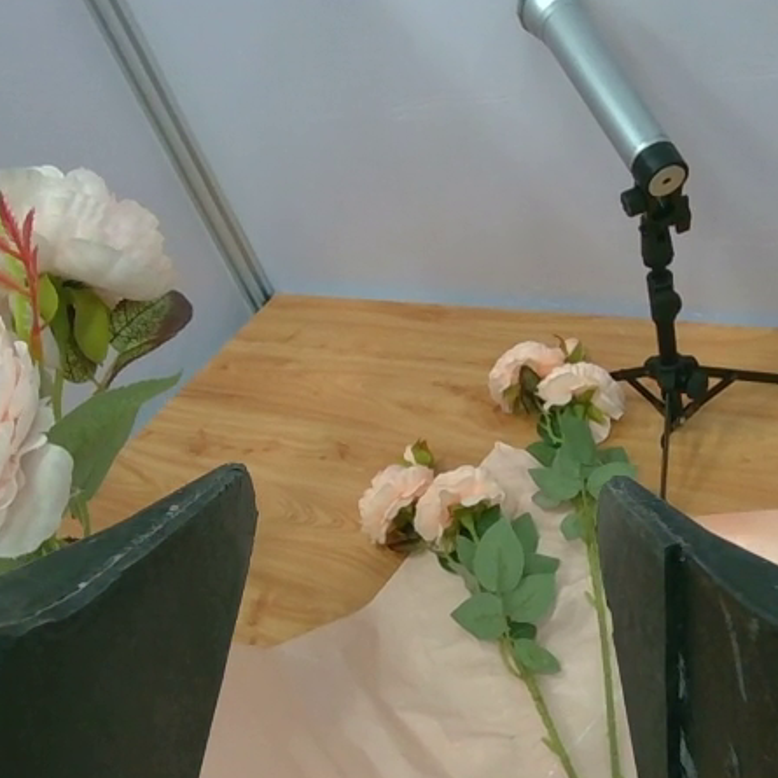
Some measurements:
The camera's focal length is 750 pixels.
So in this frame, is the gripper off to the right or the left of the paper at (375, 721)?
(a) left
(b) right
b
Does forward motion of 3 cm put the gripper's fingertips on the far side of the point level with the paper at (375, 721)?
(a) Yes
(b) No
b
